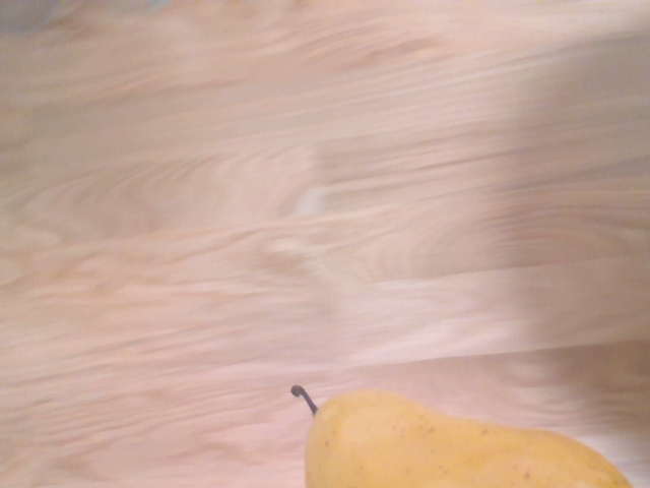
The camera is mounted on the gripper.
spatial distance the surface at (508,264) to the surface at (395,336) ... 3.2 inches
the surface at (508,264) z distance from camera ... 14.7 inches
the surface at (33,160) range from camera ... 15.9 inches
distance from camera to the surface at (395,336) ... 14.6 inches
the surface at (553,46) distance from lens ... 15.1 inches
